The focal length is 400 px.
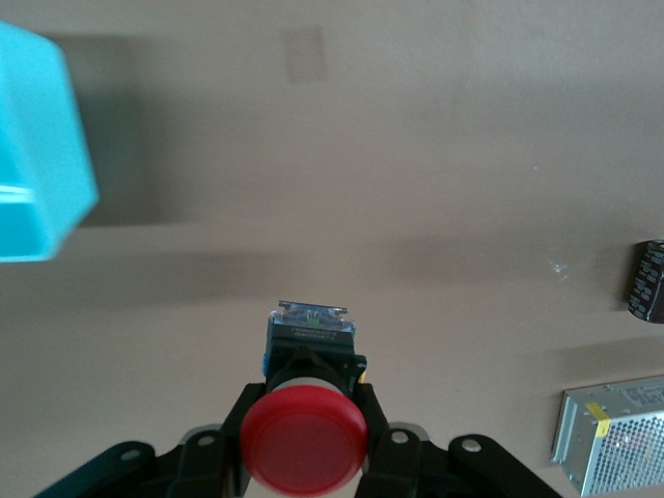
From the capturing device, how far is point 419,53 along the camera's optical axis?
24.2 cm

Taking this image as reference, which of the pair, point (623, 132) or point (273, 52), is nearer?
point (273, 52)

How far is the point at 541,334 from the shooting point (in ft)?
1.120

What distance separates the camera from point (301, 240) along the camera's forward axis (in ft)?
0.922

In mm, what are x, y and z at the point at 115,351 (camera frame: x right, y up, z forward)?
(-164, -73, 299)

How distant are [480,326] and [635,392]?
0.171 m

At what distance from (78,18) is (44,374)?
0.809 ft

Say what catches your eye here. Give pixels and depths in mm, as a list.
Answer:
- red button (303, 439): 114 mm

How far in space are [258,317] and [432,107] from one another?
0.191 m

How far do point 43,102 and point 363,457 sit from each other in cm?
21.4

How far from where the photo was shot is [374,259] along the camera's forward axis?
0.965 ft

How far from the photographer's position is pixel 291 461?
0.379 feet

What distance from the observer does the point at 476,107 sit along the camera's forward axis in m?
0.258

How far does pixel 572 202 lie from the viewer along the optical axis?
0.965 ft

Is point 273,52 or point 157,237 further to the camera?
point 157,237

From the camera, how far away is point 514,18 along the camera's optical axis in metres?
0.239

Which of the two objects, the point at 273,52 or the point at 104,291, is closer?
the point at 273,52

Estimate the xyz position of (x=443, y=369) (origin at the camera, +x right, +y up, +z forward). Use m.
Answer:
(0.093, -0.100, 0.344)
